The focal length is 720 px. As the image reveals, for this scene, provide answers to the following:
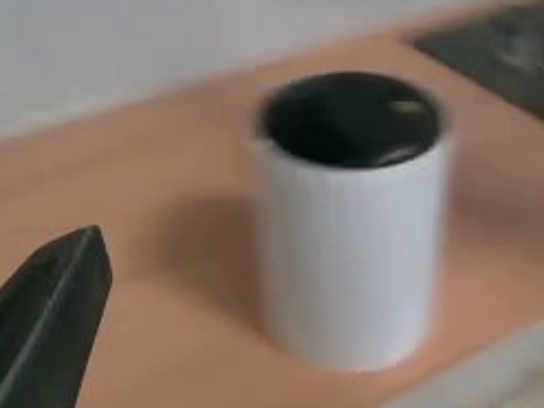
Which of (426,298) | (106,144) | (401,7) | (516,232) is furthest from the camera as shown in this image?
(401,7)

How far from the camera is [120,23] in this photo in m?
0.935

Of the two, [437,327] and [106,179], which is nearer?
[437,327]

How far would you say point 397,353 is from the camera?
558mm

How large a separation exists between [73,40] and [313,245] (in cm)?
55.0

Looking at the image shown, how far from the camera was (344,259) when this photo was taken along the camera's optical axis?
0.493 metres

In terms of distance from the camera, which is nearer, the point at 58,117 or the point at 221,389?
the point at 221,389

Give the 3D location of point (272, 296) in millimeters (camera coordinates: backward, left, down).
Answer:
(-575, 0, 75)

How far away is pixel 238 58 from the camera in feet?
3.438

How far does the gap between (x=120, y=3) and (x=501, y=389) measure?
2.093 ft

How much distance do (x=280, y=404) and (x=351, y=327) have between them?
86 mm

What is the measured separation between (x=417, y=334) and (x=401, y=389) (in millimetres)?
46

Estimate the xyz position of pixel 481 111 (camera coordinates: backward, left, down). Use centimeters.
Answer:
(-90.8, -26.4, -11.6)

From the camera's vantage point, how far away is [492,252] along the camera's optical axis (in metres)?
0.688

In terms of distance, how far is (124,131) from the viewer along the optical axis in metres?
0.912

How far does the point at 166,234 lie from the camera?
737 mm

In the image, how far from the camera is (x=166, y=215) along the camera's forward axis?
76.5cm

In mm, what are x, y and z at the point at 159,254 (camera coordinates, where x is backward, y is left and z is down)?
(-711, 109, 51)

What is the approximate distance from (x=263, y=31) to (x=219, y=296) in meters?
0.510

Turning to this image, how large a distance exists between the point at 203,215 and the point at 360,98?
10.54 inches

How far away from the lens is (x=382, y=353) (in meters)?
0.551

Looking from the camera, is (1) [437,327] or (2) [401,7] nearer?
(1) [437,327]

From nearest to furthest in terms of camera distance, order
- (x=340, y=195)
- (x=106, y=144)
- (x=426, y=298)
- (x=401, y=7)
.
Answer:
1. (x=340, y=195)
2. (x=426, y=298)
3. (x=106, y=144)
4. (x=401, y=7)
